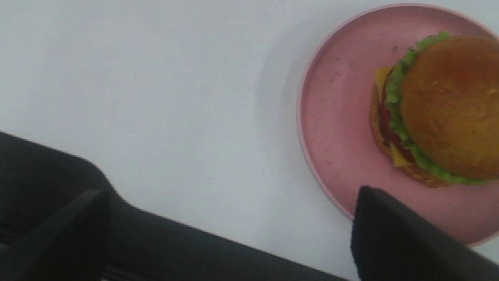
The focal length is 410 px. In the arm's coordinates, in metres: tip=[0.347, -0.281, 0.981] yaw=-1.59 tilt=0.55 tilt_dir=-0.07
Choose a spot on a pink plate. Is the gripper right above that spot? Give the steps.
Pink plate: at (346, 160)
Spot straight below the gripper: (215, 199)
Offset right in the image ≈ 0.111 m
Offset up in the image ≈ 0.034 m
Image right, in the arm's axes = (cos(yaw), sin(yaw)) = (cos(-1.59), sin(-1.59)) = (-0.019, -1.000)
Image up, in the arm's axes = (-sin(yaw), cos(yaw)) = (1.000, -0.019)
Move = offset right · image right + offset up · image up = 0.111 · (-0.019, -1.000) + 0.034 · (1.000, -0.019) = (0.032, -0.112) m
Goal = tip + move = (0.347, -0.281) + (0.032, -0.112) = (0.379, -0.393) m
Distance to move = √(0.032² + (-0.112)²) = 0.116 m
Lined up (within 0.02 m)? 0.116 ≥ 0.02, so no
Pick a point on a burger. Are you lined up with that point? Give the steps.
Burger: at (435, 114)
Spot straight below the gripper: (215, 199)
Offset right in the image ≈ 0.146 m
Offset up in the image ≈ 0.060 m
Image right, in the arm's axes = (cos(yaw), sin(yaw)) = (cos(-1.59), sin(-1.59)) = (-0.019, -1.000)
Image up, in the arm's axes = (-sin(yaw), cos(yaw)) = (1.000, -0.019)
Move = offset right · image right + offset up · image up = 0.146 · (-0.019, -1.000) + 0.060 · (1.000, -0.019) = (0.057, -0.147) m
Goal = tip + move = (0.347, -0.281) + (0.057, -0.147) = (0.404, -0.428) m
Distance to move = √(0.057² + (-0.147)²) = 0.158 m
Lined up (within 0.02 m)? 0.158 ≥ 0.02, so no
